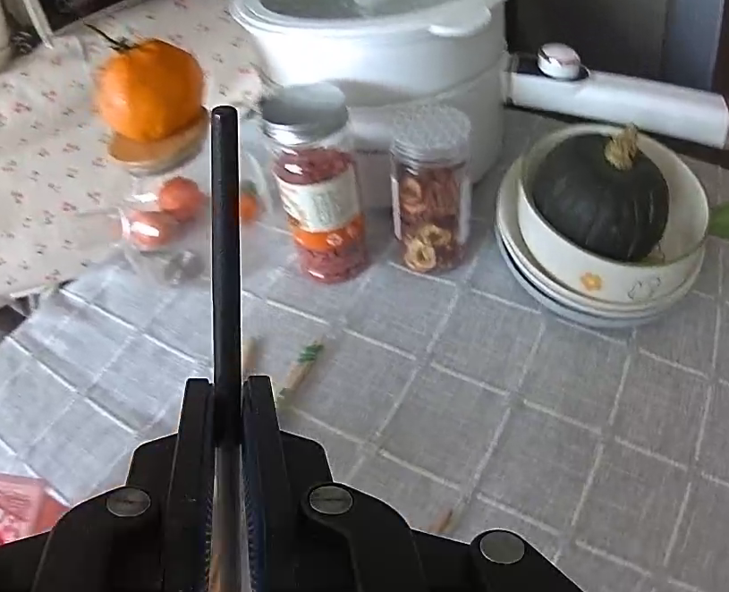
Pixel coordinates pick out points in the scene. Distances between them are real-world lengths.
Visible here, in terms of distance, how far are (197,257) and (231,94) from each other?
0.857 feet

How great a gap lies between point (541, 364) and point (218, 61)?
0.482 metres

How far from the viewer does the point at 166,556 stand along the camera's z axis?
0.231 ft

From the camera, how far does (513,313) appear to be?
0.398 m

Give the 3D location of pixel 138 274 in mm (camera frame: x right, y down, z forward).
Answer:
(-197, -17, 455)

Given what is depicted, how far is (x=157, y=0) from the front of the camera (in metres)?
0.500

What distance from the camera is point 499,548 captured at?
0.234 feet

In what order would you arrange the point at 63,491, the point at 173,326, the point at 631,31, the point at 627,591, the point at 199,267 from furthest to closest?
the point at 631,31 > the point at 199,267 > the point at 173,326 > the point at 63,491 > the point at 627,591

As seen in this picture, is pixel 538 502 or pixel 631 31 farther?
pixel 631 31

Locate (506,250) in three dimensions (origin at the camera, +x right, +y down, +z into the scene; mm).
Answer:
(107, -32, 402)

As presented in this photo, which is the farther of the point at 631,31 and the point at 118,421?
the point at 631,31

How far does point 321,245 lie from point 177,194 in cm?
16.2

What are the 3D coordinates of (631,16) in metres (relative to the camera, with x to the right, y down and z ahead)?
(0.344, -0.318, 0.551)

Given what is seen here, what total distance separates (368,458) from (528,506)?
10.6 cm

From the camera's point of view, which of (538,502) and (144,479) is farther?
(538,502)

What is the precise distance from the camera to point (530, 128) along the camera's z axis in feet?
1.771

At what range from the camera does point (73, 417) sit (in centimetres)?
36.6

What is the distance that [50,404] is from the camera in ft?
1.224

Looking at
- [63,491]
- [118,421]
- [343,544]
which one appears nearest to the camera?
[343,544]

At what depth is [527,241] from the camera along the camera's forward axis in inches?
15.04

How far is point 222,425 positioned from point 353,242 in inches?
12.17

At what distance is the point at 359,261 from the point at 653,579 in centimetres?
31.4

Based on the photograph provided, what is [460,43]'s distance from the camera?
35.6 centimetres
